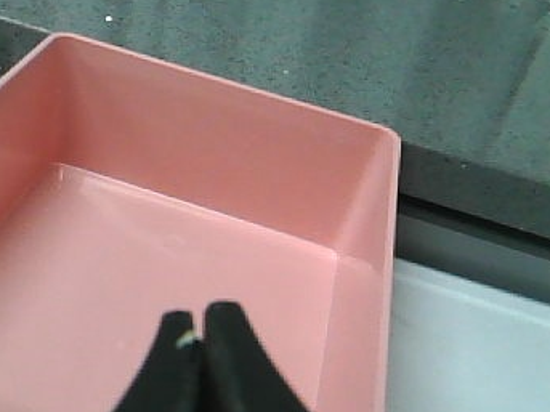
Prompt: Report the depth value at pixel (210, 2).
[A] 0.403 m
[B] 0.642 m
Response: [B] 0.642 m

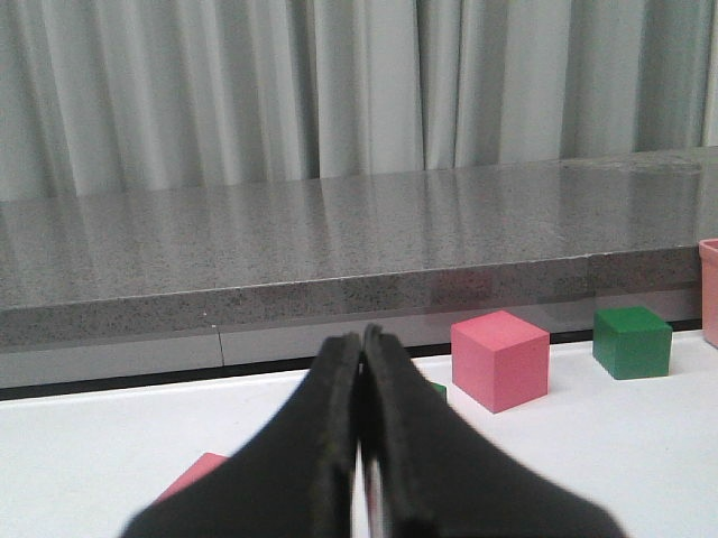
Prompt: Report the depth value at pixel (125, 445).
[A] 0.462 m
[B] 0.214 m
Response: [A] 0.462 m

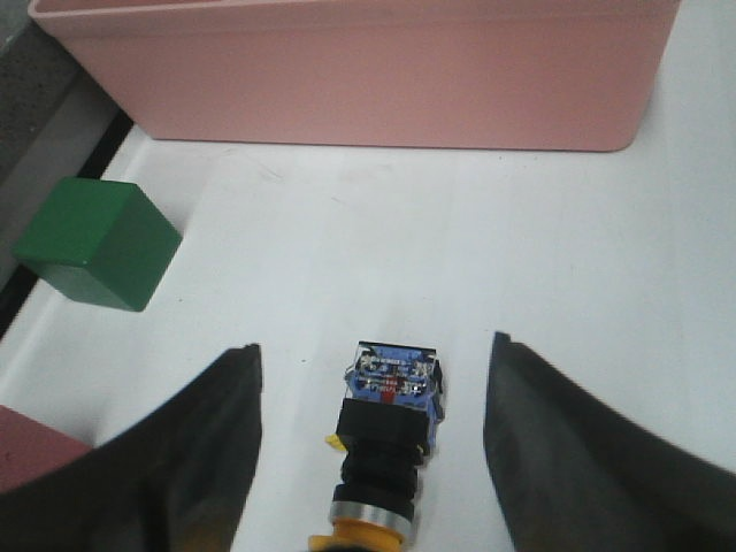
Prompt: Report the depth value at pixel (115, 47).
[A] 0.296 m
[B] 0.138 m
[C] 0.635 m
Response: [A] 0.296 m

